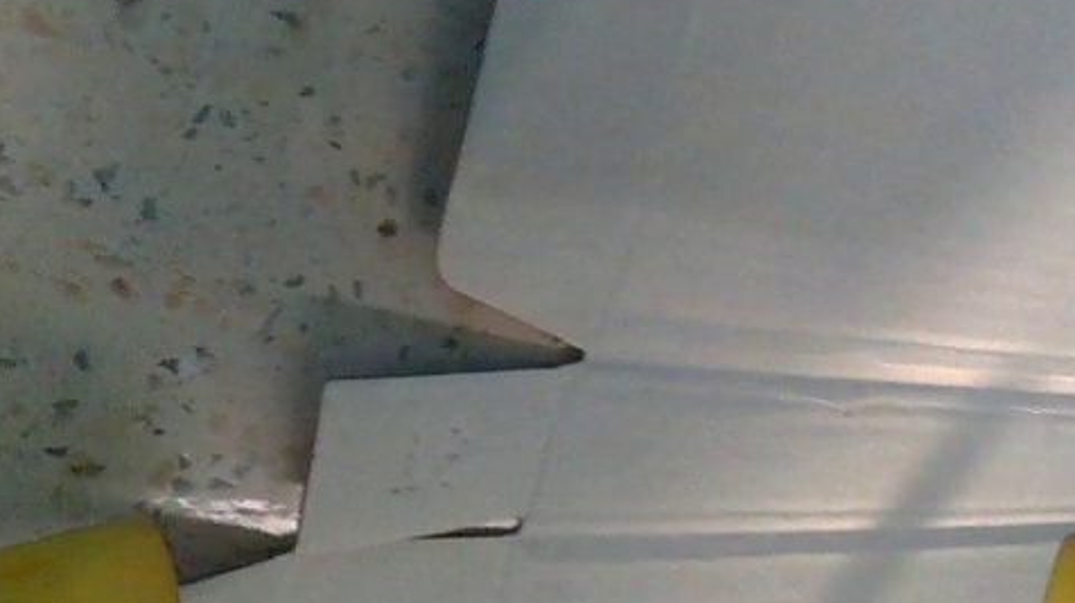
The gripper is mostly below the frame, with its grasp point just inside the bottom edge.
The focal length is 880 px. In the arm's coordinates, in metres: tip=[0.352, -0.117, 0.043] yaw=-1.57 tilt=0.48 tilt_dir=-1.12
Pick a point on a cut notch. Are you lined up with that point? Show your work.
Cut notch: at (513, 353)
Going straight down, the gripper lands at: (506, 445)
Error right in the picture ~ 0.001 m
Error up in the picture ~ 0.013 m
Picture right, in the arm's axes = (cos(yaw), sin(yaw)) = (cos(-1.57), sin(-1.57)) = (0.001, -1.000)
Picture up, in the arm's axes = (-sin(yaw), cos(yaw)) = (1.000, 0.001)
Move = error right * picture right + error up * picture up = 0.001 * (0.001, -1.000) + 0.013 * (1.000, 0.001) = (0.013, -0.001) m
Goal = tip + move = (0.352, -0.117) + (0.013, -0.001) = (0.365, -0.118) m
Length of the move = sqrt(0.013**2 + (-0.001)**2) = 0.013 m
Lined up (within 0.02 m)? 0.013 < 0.02, so yes
